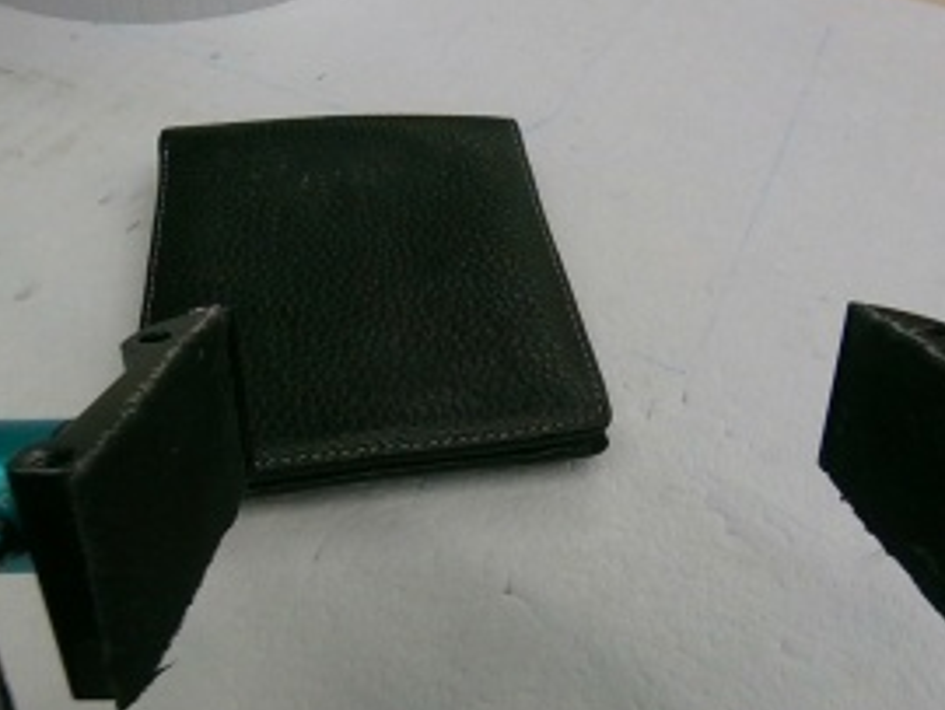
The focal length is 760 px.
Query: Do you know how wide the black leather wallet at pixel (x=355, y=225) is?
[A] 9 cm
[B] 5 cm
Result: [A]
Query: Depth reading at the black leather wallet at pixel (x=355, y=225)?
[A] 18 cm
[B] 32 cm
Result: [A]
